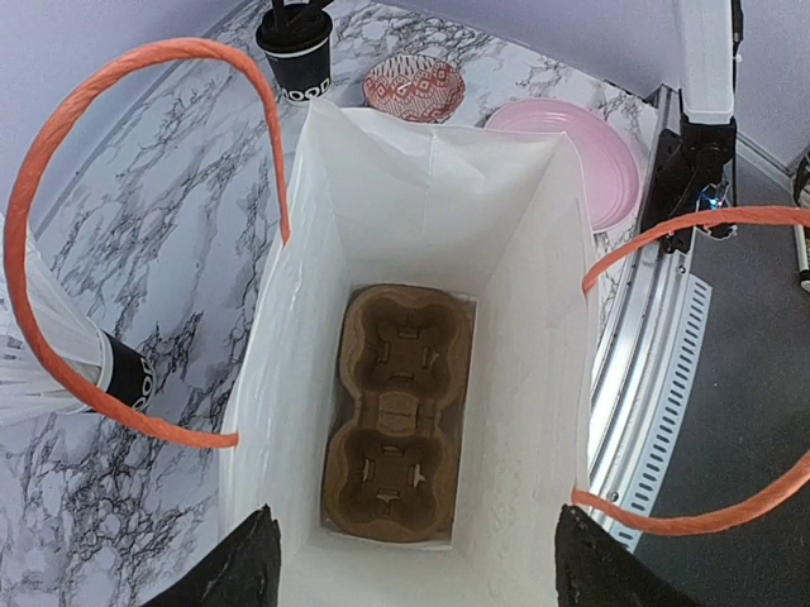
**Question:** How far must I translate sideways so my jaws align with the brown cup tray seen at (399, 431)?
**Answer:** left 13 mm

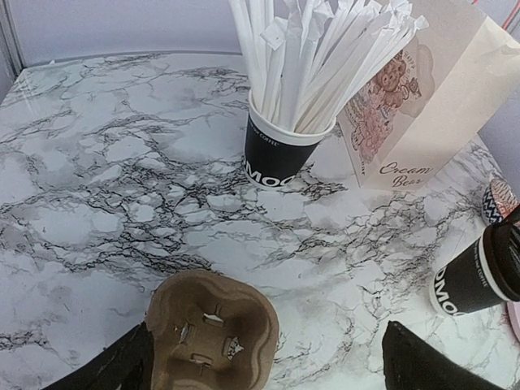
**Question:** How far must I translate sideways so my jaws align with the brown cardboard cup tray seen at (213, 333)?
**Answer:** left 49 mm

